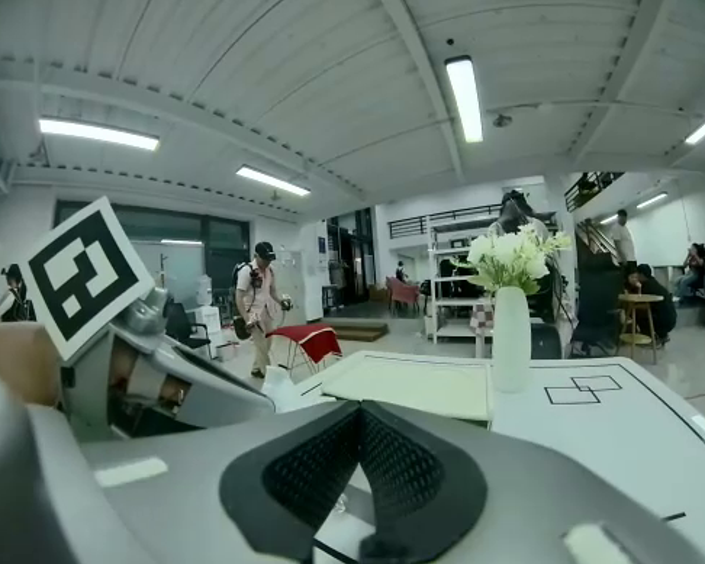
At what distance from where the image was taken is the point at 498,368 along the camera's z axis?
1.167 ft

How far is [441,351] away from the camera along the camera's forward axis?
2.609m

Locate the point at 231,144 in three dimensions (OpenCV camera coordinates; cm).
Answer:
(-149.7, -171.2, 229.6)

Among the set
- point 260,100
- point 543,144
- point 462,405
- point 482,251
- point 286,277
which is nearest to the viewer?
point 462,405

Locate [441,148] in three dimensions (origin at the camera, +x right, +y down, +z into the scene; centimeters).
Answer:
(117.1, -179.5, 256.4)

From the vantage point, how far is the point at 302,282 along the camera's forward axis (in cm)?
466.5

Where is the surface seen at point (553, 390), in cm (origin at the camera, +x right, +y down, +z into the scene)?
(38.3, 20.4, 29.7)

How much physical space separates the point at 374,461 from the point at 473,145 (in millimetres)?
3316

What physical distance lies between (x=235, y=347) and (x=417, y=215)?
166.05 inches

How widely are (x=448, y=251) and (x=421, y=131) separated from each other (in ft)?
5.319

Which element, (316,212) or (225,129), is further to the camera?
(316,212)

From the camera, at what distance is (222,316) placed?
11.991ft

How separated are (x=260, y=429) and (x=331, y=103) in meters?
2.583

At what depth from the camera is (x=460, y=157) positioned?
2.671m

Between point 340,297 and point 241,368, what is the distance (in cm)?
270.5

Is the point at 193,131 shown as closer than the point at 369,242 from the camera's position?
Yes

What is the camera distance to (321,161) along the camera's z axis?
2974mm

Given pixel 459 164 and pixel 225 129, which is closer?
pixel 225 129

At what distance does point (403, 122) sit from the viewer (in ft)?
7.000

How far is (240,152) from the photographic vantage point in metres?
2.512

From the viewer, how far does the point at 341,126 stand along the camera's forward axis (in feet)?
7.355

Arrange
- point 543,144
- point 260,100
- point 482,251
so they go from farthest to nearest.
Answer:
point 543,144 > point 260,100 > point 482,251

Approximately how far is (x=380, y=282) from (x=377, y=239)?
91.9cm
